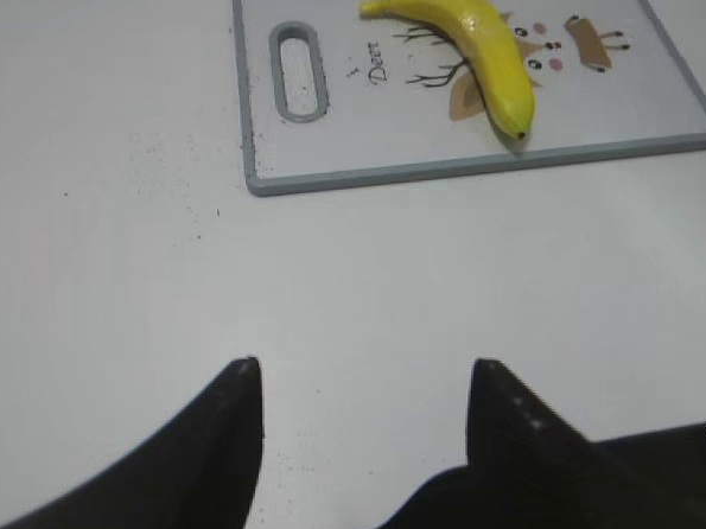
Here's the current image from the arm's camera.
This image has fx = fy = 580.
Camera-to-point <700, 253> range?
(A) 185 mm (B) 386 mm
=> B
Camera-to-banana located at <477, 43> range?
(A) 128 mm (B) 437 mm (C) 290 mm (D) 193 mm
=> B
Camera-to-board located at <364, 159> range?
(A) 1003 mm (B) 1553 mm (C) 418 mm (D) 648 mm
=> C
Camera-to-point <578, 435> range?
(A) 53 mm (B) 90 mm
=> B
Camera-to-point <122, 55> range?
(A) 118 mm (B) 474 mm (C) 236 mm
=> B
